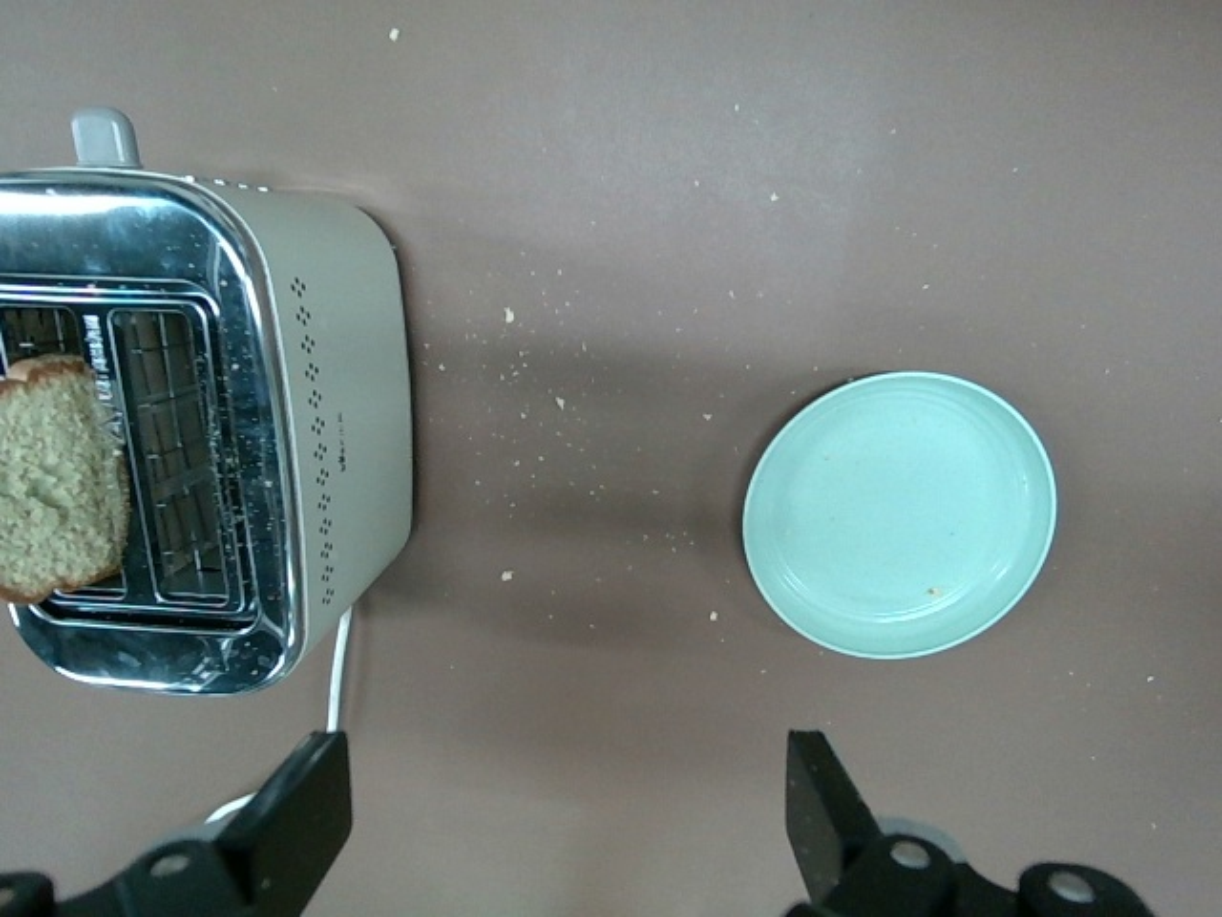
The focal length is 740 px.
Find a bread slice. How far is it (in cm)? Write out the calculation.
Pixel: (60, 478)
Endpoints: (65, 356), (65, 591)
Size in the image = 591 - 356 = 235 px
True size ≈ 10.8 cm
Distance from the camera = focal length · true size / size in the image = 740 · 10.8 / 235 = 34.0 cm
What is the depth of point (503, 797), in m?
0.595
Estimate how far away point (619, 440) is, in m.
0.501
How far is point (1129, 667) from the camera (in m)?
0.520
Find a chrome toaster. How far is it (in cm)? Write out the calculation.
Pixel: (285, 438)
Endpoints: (207, 180), (207, 694)
Size in the image = 694 - 180 = 514 px
True size ≈ 24.3 cm
Distance from the camera = focal length · true size / size in the image = 740 · 24.3 / 514 = 35.0 cm
